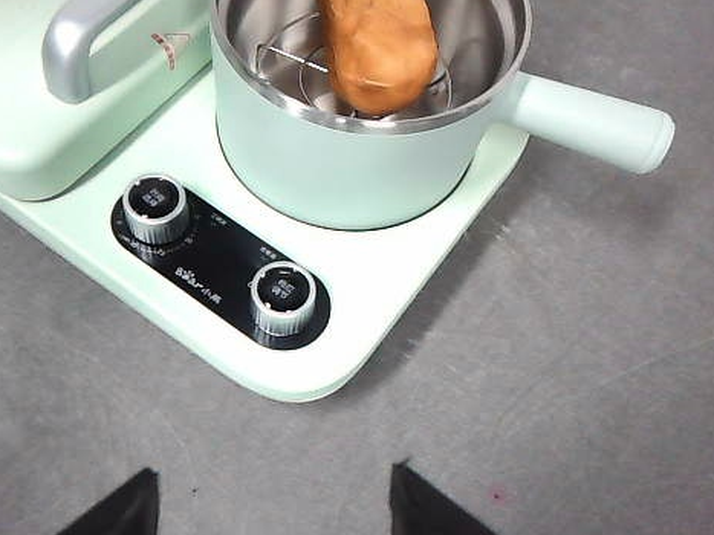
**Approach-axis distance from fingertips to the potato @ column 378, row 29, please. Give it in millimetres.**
Close to 260 mm.

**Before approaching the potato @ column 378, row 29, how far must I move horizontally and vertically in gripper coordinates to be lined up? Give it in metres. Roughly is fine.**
Move the gripper 0.05 m right and 0.08 m up.

